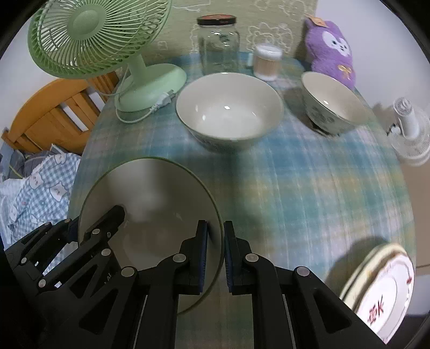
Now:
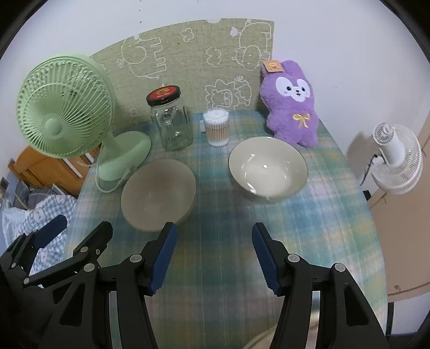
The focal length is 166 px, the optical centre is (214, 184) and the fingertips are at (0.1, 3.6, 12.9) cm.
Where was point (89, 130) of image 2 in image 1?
[134, 29]
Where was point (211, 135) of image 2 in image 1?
[262, 68]
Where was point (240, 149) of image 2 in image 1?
[310, 79]
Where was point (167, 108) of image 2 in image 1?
[222, 31]
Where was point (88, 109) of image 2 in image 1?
[139, 1]
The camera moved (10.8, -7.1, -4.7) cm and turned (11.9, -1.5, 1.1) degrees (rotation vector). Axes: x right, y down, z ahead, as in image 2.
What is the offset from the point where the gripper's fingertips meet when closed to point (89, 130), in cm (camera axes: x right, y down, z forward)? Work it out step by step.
Match in image 1: (134, 29)
Lens distortion: too large to triangulate
Depth by eye ~ 20.7 cm
Right of the camera ~ -20.8 cm
Down from the camera ~ -8.9 cm
From the fingertips = (right, down, depth) - fingertips = (-20.8, -8.9, 20.7) - (0.1, 3.6, 12.9) = (-20.9, -12.5, 7.8) cm
Is that point where the fingertips would close? no
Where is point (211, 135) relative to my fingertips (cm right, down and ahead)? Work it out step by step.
Match in image 1: (262, 68)
Lens distortion: too large to triangulate
Depth by eye ~ 35.1 cm
Right of the camera ~ -0.5 cm
Down from the camera ~ -10.6 cm
From the fingertips = (right, down, depth) - fingertips = (-0.5, -10.6, 35.1) - (0.1, 3.6, 12.9) = (-0.6, -14.2, 22.2) cm
Is that point where the fingertips would close? no
